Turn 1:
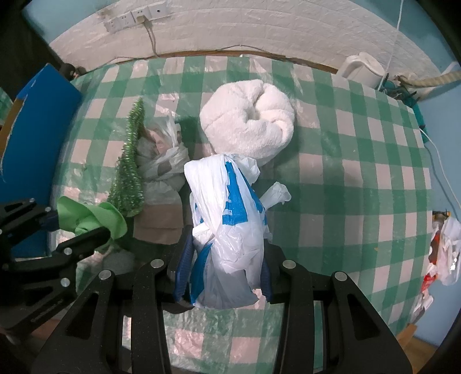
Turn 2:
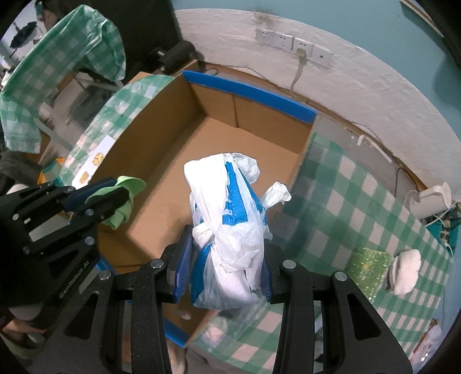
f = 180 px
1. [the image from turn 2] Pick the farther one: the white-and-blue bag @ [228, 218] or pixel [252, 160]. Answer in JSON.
{"result": "pixel [252, 160]"}
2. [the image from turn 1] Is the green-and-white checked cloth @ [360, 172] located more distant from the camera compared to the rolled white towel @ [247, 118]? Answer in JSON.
{"result": true}
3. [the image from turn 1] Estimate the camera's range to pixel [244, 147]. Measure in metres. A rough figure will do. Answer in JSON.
{"result_m": 0.13}
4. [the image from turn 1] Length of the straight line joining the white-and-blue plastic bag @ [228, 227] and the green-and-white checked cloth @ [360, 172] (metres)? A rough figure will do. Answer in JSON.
{"result_m": 0.19}
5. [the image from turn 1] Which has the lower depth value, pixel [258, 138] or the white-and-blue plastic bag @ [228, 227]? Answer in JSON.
{"result": "white-and-blue plastic bag @ [228, 227]"}
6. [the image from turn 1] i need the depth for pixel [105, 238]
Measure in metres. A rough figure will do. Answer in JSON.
{"result_m": 0.12}
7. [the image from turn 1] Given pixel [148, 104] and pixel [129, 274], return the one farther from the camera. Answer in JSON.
{"result": "pixel [148, 104]"}
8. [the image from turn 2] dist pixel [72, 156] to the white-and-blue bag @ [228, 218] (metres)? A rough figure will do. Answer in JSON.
{"result_m": 0.51}
